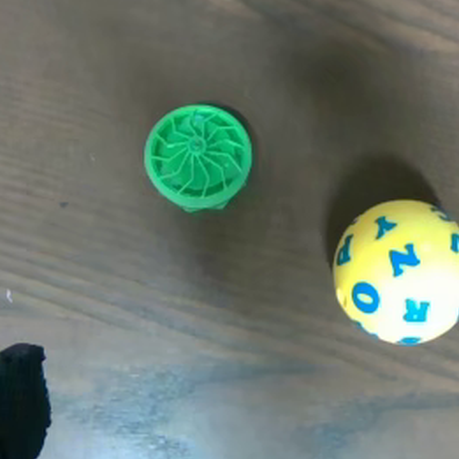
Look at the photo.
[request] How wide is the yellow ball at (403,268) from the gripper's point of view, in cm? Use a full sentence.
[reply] To fit around the yellow ball at (403,268), the fingers should spread 6.1 cm.
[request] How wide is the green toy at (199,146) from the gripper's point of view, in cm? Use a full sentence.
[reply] To fit around the green toy at (199,146), the fingers should spread 5.1 cm.
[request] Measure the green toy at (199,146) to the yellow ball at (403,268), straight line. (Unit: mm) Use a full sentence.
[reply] Measured in 3D, the distance from the green toy at (199,146) to the yellow ball at (403,268) is 114 mm.
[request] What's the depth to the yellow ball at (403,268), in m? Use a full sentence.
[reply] In camera coordinates, the yellow ball at (403,268) has a depth of 0.240 m.
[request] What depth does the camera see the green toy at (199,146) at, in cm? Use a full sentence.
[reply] The range from the camera to the green toy at (199,146) is 28.0 cm.
